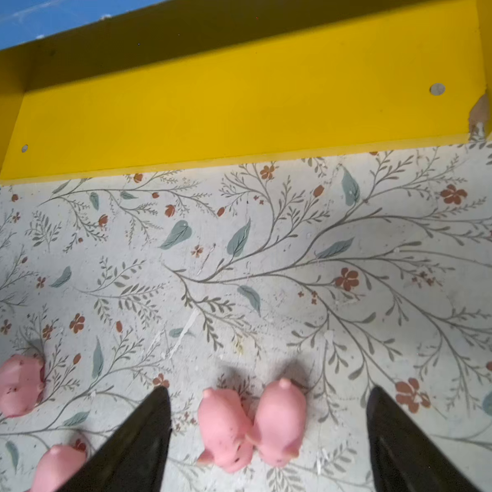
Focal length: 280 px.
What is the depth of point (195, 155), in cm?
25.5
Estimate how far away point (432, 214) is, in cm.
19.2
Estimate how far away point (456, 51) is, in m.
0.203
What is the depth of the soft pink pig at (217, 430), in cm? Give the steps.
True size ≈ 3.1 cm
Opposite edges: (200, 430), (247, 431)
Size in pixels = √((247 − 200)² + (431 − 430)²) = 47 px
Depth = focal length × true size ÷ size in pixels = 280 × 3.1 ÷ 47 = 18.5 cm
